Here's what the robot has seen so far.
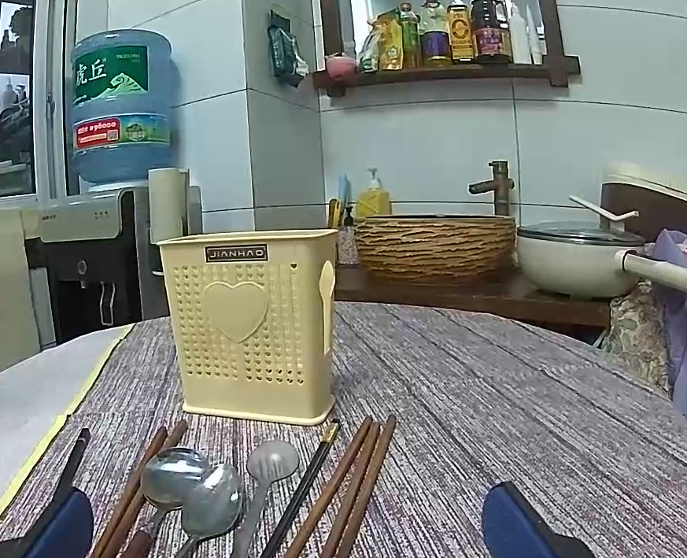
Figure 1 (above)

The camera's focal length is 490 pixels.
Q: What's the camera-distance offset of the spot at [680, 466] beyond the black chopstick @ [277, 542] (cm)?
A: roughly 4.5 cm
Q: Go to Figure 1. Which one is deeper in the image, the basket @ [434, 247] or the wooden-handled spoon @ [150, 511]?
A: the basket
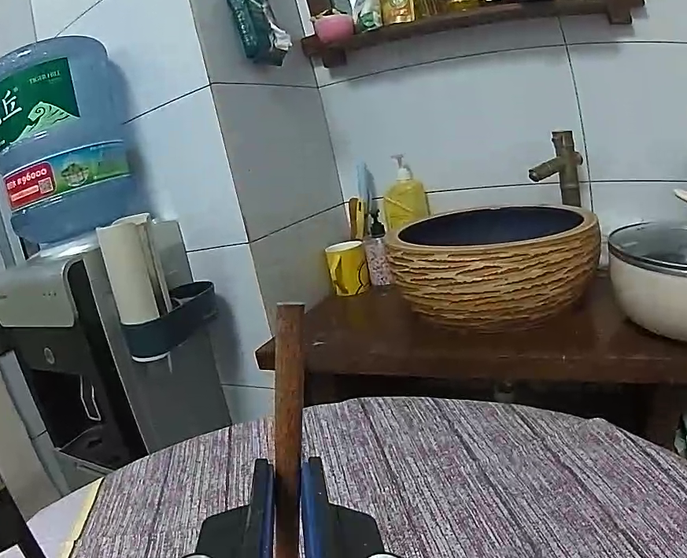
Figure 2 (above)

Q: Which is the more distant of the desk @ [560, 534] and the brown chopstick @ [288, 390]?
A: the desk
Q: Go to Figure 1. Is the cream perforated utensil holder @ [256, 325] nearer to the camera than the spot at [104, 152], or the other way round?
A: the cream perforated utensil holder @ [256, 325]
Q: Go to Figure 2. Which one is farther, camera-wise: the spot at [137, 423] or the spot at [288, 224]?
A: the spot at [288, 224]
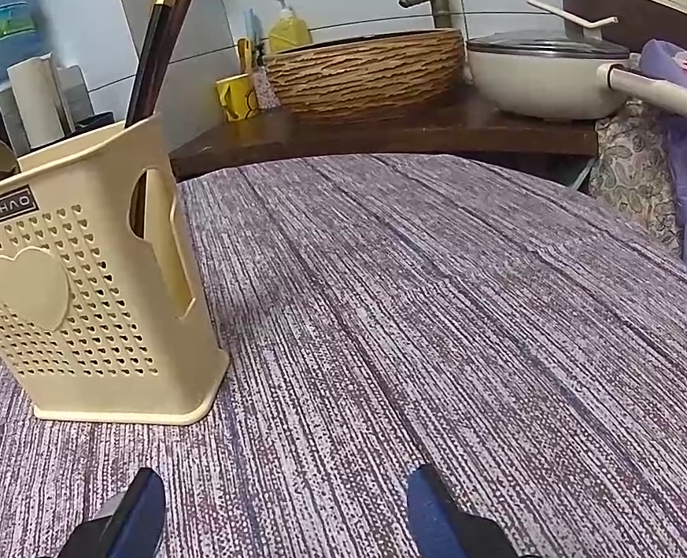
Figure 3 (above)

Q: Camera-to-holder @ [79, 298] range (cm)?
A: roughly 20.4 cm
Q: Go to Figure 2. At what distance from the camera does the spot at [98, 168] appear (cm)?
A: roughly 76.2 cm
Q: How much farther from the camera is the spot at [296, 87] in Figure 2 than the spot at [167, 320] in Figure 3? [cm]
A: 80.7 cm
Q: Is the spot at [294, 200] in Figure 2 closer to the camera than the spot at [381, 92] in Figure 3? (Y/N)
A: N
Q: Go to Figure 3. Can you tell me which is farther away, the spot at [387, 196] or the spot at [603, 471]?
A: the spot at [387, 196]
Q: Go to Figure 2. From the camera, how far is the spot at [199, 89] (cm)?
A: roughly 78.6 cm
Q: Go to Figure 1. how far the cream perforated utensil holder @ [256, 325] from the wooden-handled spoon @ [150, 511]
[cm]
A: roughly 16.6 cm
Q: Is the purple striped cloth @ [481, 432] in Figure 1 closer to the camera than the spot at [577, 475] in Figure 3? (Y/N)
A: N
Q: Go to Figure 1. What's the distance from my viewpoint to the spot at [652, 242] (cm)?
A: roughly 90.8 cm
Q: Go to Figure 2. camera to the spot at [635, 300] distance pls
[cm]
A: roughly 58.9 cm
